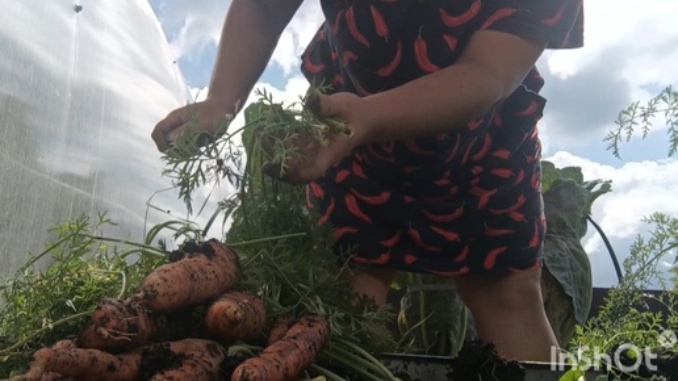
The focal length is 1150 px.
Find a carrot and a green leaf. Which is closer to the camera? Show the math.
Carrot: at (191, 279), depth ≈ 116.5 cm
Green leaf: at (570, 234), depth ≈ 231.7 cm
Depths: 116.5 < 231.7
Answer: carrot
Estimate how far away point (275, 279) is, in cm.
129.7
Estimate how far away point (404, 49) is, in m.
1.564
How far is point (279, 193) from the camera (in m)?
1.454
